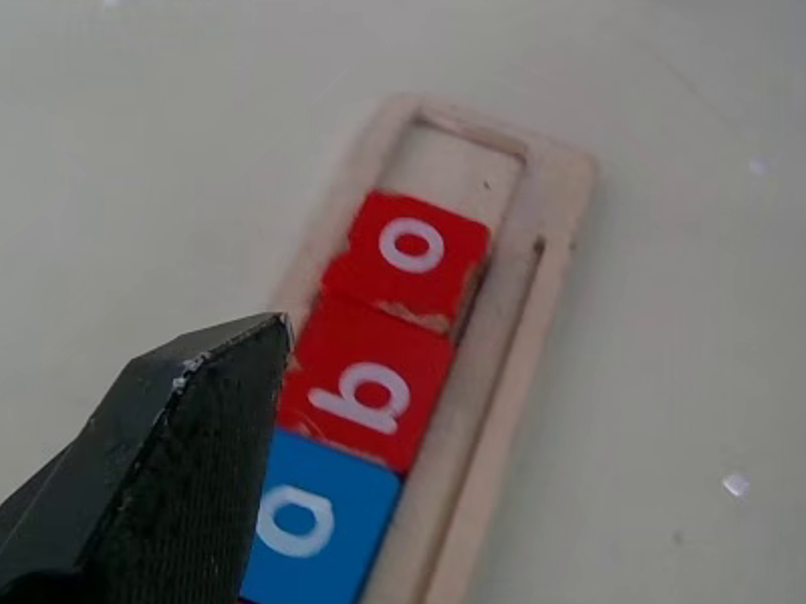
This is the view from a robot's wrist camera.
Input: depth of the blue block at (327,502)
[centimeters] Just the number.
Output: 15.2
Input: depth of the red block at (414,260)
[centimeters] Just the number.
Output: 18.1
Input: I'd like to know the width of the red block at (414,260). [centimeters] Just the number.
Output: 3.1
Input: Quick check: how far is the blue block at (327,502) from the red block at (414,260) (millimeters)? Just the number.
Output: 57
